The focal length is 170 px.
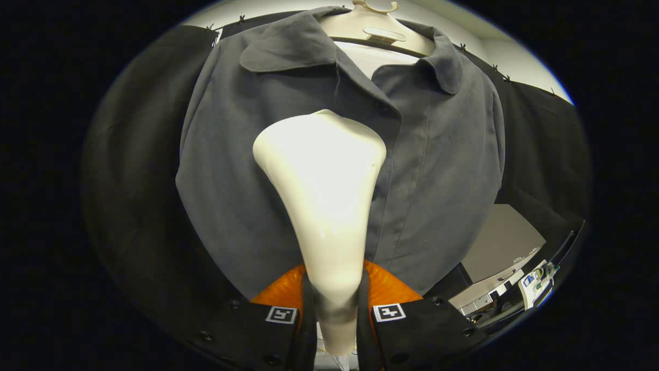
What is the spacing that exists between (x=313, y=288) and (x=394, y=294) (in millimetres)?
55

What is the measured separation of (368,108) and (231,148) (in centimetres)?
13.4

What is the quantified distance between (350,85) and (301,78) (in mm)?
45

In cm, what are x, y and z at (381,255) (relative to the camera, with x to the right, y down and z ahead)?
(6.8, 10.8, 20.8)

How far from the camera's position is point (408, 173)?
0.560 feet

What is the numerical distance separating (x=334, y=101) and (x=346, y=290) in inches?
6.69

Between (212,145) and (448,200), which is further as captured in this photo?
(448,200)

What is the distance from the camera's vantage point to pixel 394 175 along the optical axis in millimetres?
170

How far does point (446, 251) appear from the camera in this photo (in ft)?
0.742

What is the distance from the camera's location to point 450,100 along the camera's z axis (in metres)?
0.140

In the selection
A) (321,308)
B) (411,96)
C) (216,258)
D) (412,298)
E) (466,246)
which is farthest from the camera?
(466,246)

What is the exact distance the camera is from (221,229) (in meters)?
0.170

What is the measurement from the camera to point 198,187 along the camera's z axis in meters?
0.150

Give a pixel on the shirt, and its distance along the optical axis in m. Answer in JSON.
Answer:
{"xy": [432, 161], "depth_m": 0.168}

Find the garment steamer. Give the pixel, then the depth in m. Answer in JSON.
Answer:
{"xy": [323, 204], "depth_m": 0.102}

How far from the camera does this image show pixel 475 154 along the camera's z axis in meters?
0.173

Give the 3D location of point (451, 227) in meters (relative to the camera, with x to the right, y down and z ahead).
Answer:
(0.185, 0.074, 0.209)

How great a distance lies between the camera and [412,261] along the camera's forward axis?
0.220 m

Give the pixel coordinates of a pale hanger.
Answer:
(375,26)

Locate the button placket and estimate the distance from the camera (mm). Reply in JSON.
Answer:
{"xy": [401, 167], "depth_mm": 167}

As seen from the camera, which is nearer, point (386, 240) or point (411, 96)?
point (411, 96)
